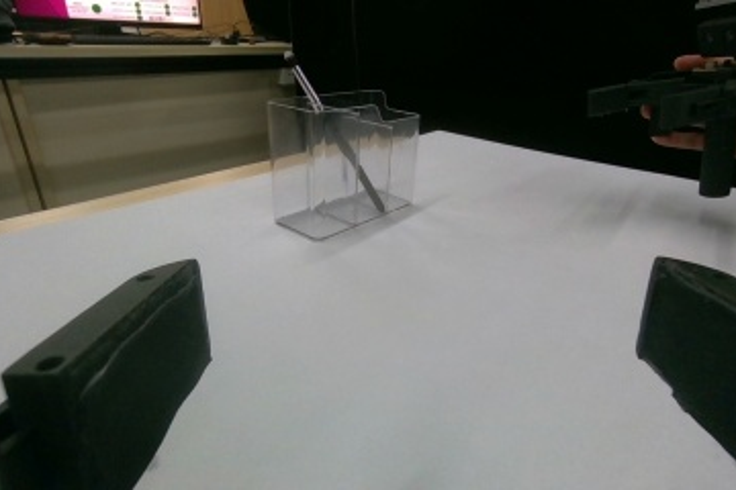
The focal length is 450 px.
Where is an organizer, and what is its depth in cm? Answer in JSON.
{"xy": [344, 148], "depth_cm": 33.8}
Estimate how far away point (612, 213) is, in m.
0.441
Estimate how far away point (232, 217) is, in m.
0.381
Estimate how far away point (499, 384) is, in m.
0.223
